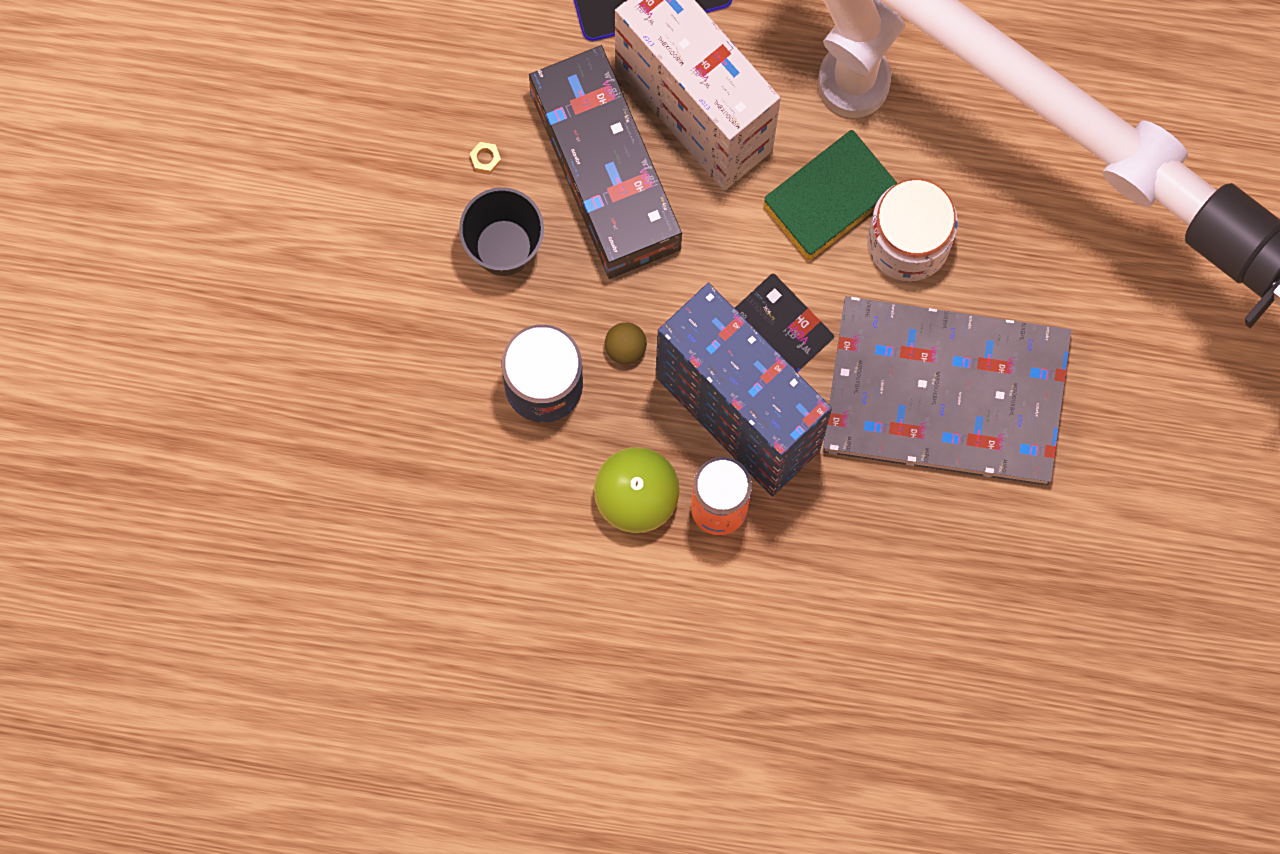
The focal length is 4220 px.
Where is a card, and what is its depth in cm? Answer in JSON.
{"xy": [785, 322], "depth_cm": 399.7}
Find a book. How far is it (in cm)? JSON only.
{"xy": [947, 391], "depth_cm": 396.2}
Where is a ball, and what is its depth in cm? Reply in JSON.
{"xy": [625, 343], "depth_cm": 395.3}
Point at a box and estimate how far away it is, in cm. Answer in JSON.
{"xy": [740, 389], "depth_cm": 375.4}
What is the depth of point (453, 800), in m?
3.916
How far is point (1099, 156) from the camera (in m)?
3.713
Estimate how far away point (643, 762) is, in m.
3.923
